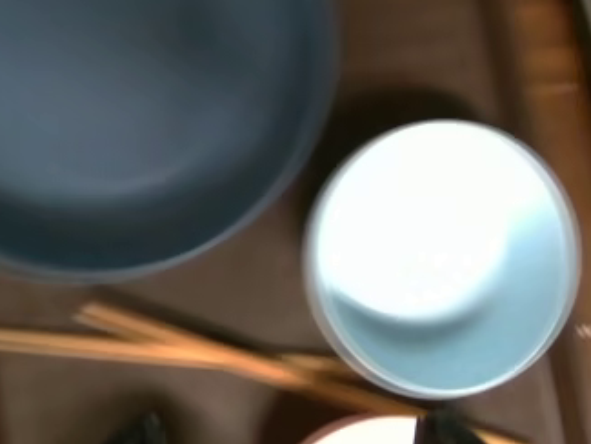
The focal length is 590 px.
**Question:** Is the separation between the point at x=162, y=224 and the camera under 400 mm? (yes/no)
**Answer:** yes

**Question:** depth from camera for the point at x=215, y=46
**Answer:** roughly 298 mm

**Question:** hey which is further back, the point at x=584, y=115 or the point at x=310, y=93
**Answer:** the point at x=584, y=115

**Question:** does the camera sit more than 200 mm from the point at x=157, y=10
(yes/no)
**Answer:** yes

